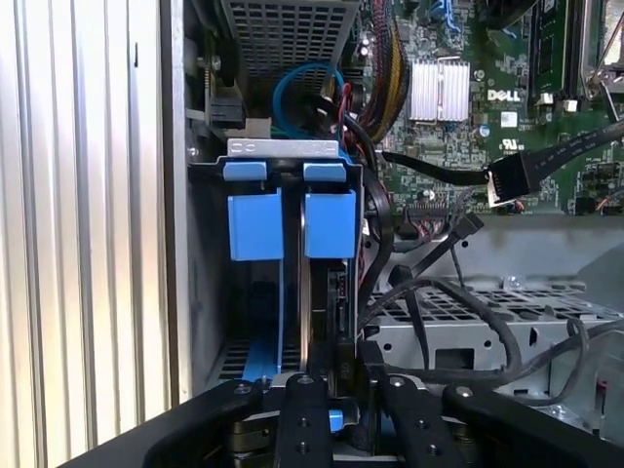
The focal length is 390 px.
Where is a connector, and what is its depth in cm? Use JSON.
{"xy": [514, 175], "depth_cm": 12.4}
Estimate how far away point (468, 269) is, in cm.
31.8
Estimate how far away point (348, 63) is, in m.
0.281
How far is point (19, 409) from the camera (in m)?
0.304
